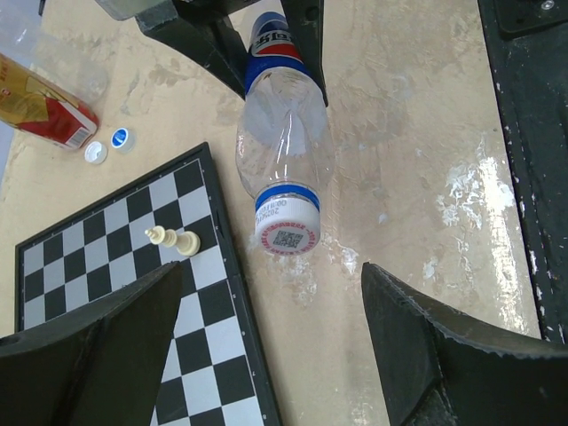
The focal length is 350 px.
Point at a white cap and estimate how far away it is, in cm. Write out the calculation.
Pixel: (288, 219)
Endpoints: (256, 225), (319, 225)
Span in the image = 319 - 256 = 63 px
Physical span ≈ 2.8 cm
Distance = focal length * physical span / span in the image = 350 * 2.8 / 63 = 15.6 cm
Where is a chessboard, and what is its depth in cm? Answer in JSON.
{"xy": [98, 250], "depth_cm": 40.6}
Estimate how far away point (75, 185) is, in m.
0.483
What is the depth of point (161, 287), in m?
0.124
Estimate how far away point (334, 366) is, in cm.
29.8
